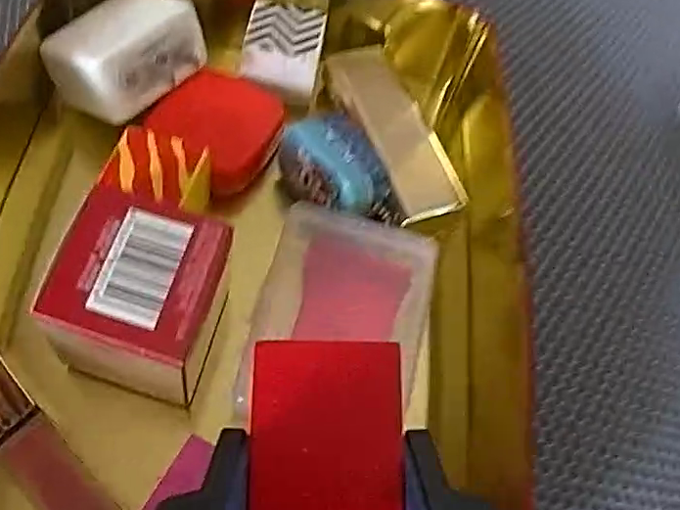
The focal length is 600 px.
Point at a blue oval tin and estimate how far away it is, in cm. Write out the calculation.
Pixel: (340, 163)
Opposite edges: (287, 194), (380, 159)
Apparent size = sqrt((380 - 287)**2 + (194 - 159)**2) = 99 px
Actual size ~ 3.6 cm
Depth = focal length * actual size / apparent size = 600 * 3.6 / 99 = 21.8 cm
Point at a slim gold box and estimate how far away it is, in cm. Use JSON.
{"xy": [398, 134], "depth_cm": 22.2}
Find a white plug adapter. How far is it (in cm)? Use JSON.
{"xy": [124, 56], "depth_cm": 20.0}
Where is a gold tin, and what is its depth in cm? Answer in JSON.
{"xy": [491, 80], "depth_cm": 21.1}
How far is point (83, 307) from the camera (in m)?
0.154
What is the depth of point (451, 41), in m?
0.230
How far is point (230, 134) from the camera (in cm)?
21.5
